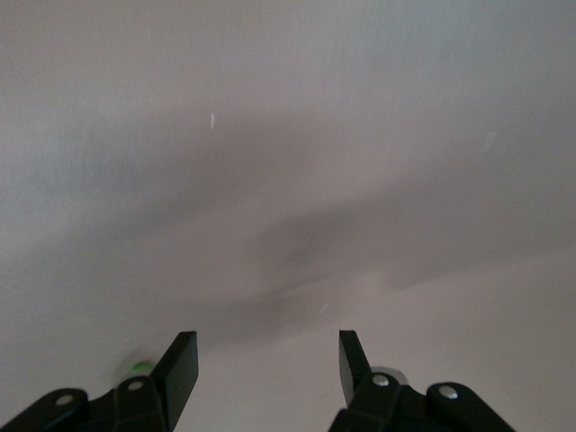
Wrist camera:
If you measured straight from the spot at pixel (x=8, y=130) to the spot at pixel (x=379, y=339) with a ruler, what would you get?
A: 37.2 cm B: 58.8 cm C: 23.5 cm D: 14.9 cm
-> C: 23.5 cm
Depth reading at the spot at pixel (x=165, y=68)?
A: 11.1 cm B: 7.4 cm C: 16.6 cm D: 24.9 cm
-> C: 16.6 cm
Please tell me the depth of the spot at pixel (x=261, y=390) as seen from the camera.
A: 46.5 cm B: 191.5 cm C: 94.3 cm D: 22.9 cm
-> D: 22.9 cm
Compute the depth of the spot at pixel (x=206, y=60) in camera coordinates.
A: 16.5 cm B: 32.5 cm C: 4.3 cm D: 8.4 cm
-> A: 16.5 cm
